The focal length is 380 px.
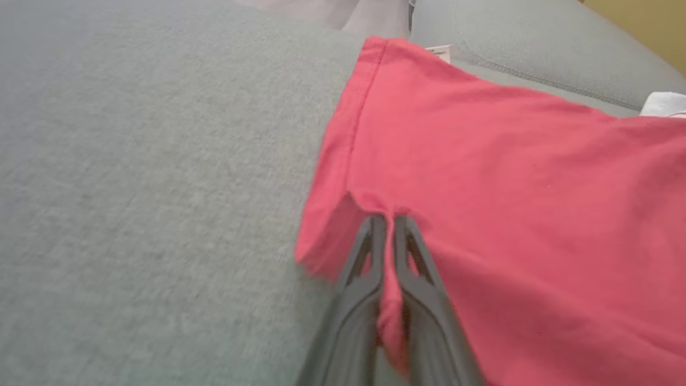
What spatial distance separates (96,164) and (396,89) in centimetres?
18.2

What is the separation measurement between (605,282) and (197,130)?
21.7 centimetres

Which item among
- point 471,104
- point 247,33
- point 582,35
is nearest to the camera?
point 471,104

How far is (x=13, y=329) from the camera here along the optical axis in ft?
0.422

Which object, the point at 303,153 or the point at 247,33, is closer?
the point at 303,153

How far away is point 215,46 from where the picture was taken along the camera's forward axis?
293 millimetres

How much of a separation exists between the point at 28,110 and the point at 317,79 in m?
0.162

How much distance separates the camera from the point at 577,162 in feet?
0.760

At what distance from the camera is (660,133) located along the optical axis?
268 millimetres

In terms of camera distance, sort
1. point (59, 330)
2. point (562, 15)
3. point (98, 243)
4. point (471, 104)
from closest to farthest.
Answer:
point (59, 330) → point (98, 243) → point (471, 104) → point (562, 15)

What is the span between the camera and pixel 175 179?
0.181 m

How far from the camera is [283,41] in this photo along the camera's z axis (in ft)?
1.056

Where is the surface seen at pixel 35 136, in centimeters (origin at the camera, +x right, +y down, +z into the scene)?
(-14.4, -2.7, 19.0)

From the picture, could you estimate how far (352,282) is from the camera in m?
0.082

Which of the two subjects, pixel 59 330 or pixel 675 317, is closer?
pixel 59 330

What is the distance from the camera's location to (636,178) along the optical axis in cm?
22.3

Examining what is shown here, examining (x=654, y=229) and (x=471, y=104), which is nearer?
(x=654, y=229)

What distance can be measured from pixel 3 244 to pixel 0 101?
0.103m

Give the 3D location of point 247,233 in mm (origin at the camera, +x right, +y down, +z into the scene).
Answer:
(-40, 17, 165)

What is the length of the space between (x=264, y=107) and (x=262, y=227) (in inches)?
3.71

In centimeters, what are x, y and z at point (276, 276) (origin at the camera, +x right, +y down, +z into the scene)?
(-2.6, 3.3, 15.3)

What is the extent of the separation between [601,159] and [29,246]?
308 millimetres

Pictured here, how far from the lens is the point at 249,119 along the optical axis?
22.3 centimetres
